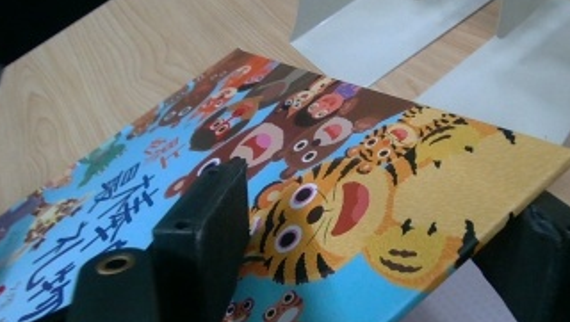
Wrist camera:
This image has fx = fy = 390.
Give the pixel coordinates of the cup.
I don't see any cup in this image.

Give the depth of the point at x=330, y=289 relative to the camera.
Estimated at 80 millimeters.

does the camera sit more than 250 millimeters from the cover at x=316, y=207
nope

